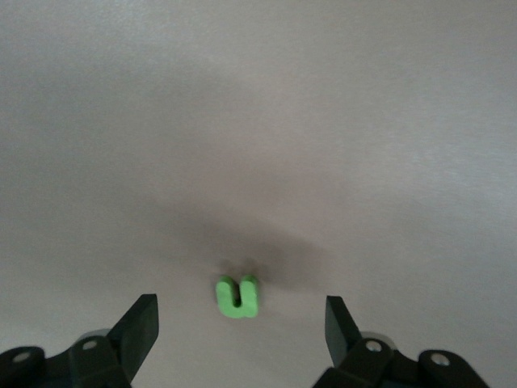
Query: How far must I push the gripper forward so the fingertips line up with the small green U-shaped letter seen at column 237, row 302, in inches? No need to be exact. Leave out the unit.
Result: 1
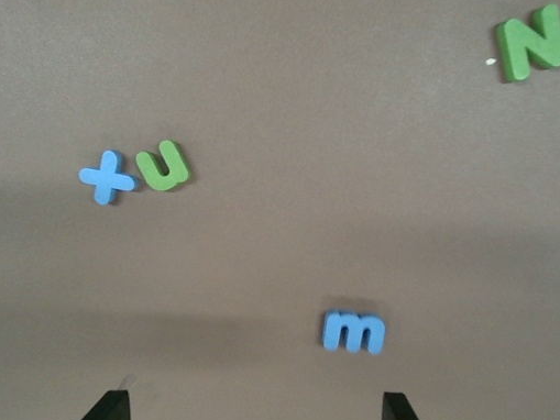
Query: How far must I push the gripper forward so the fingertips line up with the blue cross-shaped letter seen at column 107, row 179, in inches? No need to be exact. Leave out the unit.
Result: 3
